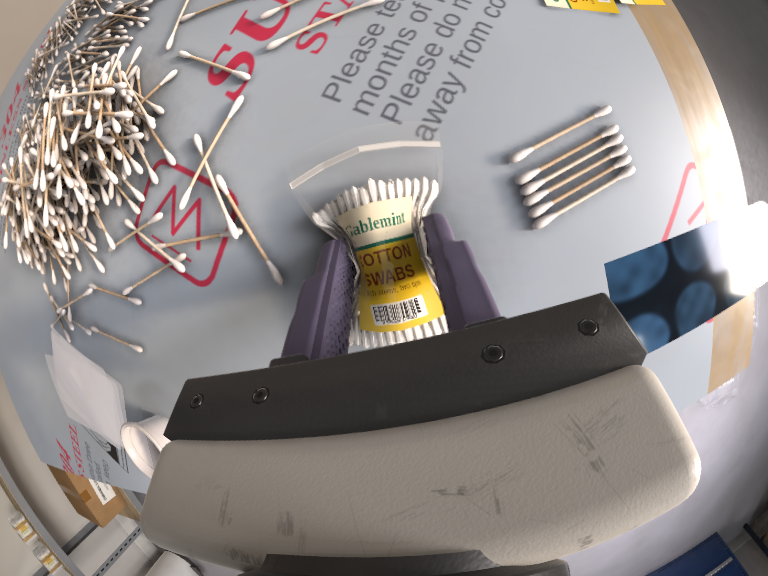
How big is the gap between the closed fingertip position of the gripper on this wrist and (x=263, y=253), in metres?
0.07

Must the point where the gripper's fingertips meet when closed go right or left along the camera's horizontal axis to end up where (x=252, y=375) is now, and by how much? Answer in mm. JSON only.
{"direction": "left", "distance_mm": 33}

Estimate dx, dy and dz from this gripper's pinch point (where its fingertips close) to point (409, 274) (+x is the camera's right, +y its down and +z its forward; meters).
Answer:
(0.010, 0.015, -0.010)

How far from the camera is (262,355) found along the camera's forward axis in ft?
0.57

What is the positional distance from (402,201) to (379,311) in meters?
0.05

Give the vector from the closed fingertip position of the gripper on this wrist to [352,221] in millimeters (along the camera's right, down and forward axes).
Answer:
(-15, -9, -11)

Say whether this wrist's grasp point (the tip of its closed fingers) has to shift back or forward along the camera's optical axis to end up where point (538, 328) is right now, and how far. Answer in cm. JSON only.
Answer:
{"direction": "back", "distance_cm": 9.2}

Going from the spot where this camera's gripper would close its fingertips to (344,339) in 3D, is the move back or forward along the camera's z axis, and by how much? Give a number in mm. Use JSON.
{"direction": "back", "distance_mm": 35}

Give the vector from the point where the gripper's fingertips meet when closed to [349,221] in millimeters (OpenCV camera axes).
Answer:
(-17, -9, -10)

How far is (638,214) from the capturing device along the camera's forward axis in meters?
0.14

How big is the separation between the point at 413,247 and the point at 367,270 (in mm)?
23

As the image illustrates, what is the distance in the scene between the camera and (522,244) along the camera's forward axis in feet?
0.49

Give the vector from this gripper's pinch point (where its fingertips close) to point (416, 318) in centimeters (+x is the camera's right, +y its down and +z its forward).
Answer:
(1.3, 3.4, -0.8)

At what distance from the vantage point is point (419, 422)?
0.05 metres

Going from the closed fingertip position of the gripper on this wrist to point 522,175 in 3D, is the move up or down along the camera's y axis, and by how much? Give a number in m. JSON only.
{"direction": "up", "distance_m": 0.033}

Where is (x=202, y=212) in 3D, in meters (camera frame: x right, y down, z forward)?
(-0.106, -0.044, 0.165)

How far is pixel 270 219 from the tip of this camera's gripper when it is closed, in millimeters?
64

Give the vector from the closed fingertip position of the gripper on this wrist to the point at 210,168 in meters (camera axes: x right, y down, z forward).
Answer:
(-0.102, -0.049, 0.009)

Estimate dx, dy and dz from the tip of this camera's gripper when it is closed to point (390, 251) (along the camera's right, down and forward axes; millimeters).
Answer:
(1, 5, -12)

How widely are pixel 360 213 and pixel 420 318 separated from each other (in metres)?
0.05
